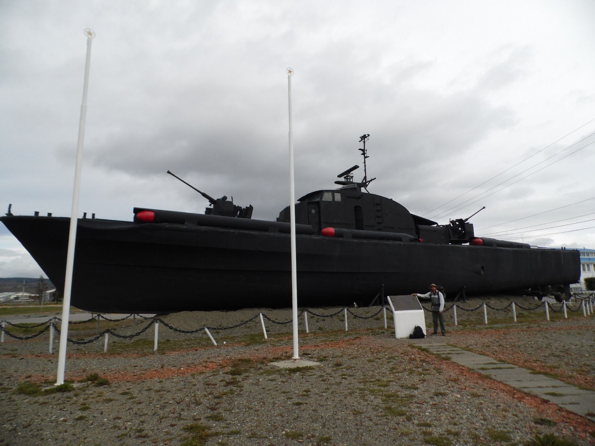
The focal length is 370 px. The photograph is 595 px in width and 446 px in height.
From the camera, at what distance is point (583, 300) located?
18609 mm

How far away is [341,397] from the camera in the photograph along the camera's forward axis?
5234 mm

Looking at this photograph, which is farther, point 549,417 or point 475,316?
point 475,316

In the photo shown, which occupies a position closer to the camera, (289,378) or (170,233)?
(289,378)

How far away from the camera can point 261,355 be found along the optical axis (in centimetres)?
888

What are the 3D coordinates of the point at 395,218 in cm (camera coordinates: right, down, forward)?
(514, -24, 1950)

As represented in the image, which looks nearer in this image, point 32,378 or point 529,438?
point 529,438

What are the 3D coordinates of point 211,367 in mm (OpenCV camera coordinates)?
(-1739, 2929, 7531)

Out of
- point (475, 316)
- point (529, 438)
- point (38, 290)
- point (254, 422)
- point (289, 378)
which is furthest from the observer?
point (38, 290)

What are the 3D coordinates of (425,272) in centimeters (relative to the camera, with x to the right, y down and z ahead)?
(641, 248, 1872)

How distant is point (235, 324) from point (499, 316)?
13.3m

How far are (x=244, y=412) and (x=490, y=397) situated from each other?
332 cm

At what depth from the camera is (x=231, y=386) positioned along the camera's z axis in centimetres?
598

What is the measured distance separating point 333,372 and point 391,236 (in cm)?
1210

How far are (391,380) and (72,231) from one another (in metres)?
6.30

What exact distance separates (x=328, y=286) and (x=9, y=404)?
11841 mm

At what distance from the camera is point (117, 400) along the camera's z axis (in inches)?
213

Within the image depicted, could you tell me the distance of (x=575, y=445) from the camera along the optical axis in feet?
11.6

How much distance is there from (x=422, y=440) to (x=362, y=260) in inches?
509

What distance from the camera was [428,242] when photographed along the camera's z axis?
20.0 meters

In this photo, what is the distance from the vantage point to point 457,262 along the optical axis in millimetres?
20172

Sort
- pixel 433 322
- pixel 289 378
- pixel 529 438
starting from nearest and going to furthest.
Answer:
1. pixel 529 438
2. pixel 289 378
3. pixel 433 322

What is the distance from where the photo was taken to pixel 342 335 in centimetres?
1214
